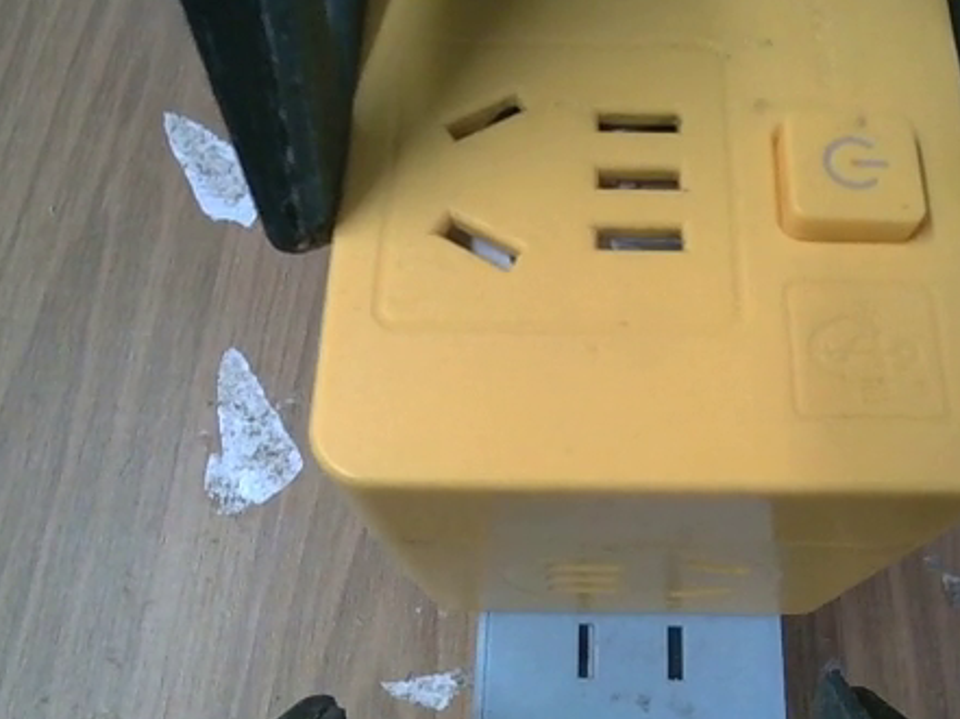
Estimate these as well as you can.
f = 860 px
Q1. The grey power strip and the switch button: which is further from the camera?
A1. grey power strip

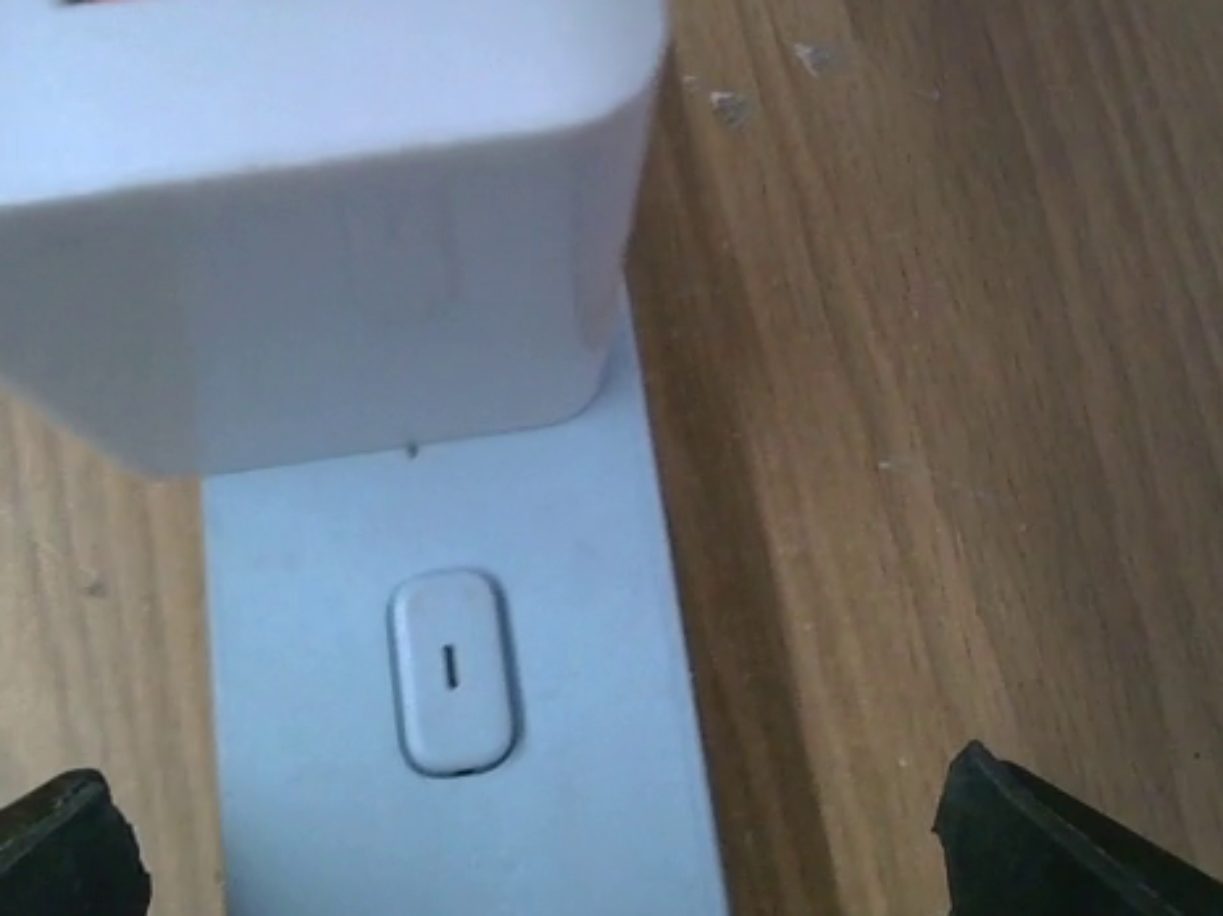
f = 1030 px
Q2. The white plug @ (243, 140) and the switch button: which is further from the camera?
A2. switch button

